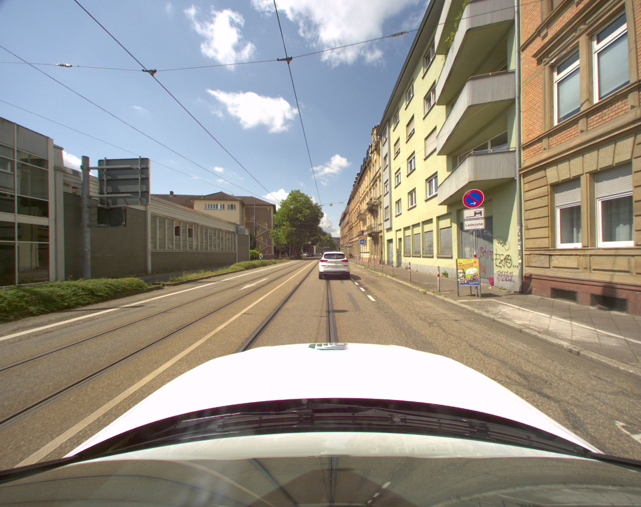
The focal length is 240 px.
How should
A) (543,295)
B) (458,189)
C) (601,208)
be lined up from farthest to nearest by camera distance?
1. (458,189)
2. (543,295)
3. (601,208)

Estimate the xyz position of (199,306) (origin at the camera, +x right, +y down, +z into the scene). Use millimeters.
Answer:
(-3718, 1580, 7089)

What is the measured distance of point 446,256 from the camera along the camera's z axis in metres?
13.5

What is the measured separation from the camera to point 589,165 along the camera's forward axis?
612 cm

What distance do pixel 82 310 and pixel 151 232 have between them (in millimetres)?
12953

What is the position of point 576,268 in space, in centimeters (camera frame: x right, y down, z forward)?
(683, 45, 650)

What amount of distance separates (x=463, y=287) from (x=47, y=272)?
63.3ft

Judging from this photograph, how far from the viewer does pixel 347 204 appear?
6795 centimetres

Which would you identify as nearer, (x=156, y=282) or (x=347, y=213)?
(x=156, y=282)

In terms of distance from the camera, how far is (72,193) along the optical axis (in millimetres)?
12609

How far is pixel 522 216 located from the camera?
8.24 metres

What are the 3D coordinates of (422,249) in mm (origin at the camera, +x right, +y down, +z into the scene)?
(6860, -200, 16880)

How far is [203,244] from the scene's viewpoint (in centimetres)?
2608

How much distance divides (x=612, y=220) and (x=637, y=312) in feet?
8.04

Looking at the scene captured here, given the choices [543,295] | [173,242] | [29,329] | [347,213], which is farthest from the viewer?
[347,213]

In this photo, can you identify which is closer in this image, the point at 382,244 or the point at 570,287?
the point at 570,287

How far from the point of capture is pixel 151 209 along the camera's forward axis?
60.1ft

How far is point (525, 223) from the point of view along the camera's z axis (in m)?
8.11

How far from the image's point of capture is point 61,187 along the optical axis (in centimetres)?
1195

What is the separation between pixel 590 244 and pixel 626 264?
93 centimetres

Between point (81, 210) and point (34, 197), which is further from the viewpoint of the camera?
point (81, 210)

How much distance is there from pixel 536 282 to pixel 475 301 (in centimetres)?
245

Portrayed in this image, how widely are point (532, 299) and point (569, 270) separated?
1.18 meters
